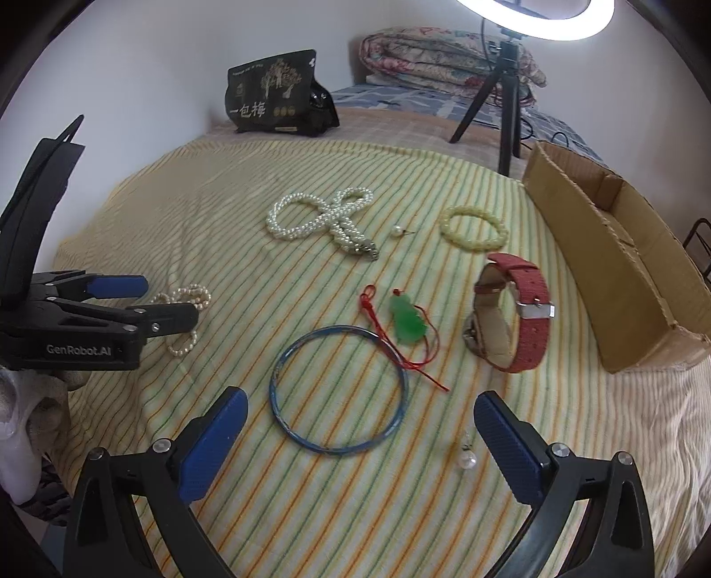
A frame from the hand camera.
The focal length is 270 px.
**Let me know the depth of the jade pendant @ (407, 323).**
approx. 0.15 m

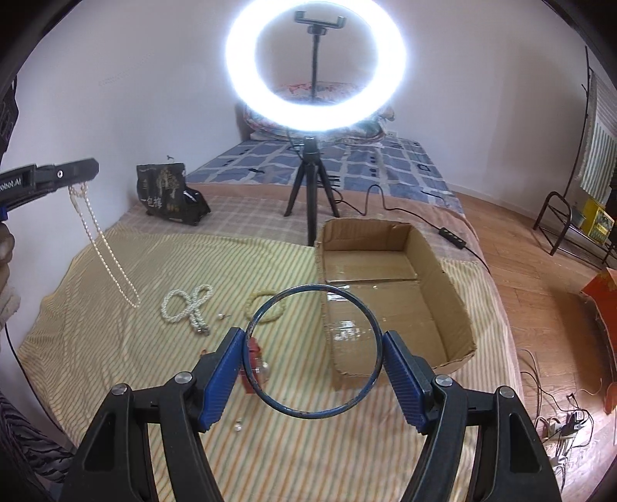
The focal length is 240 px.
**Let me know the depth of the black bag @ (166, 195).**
approx. 0.47 m

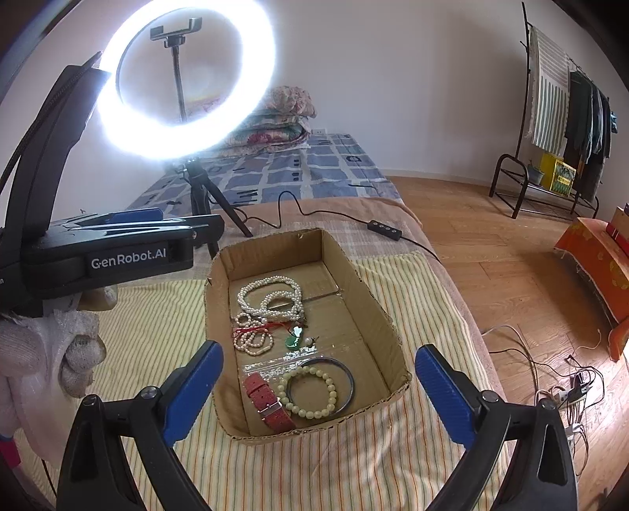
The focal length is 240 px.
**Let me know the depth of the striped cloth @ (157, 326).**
approx. 0.31 m

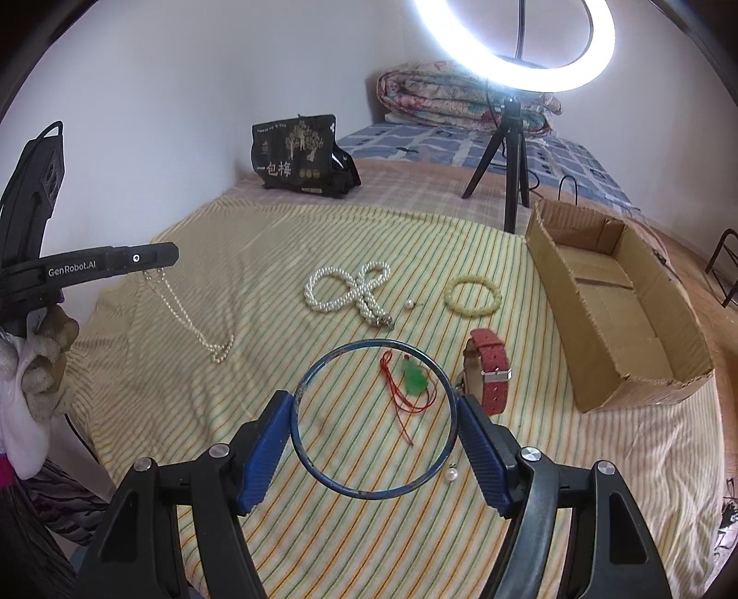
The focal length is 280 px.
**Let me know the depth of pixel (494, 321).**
approx. 0.25 m

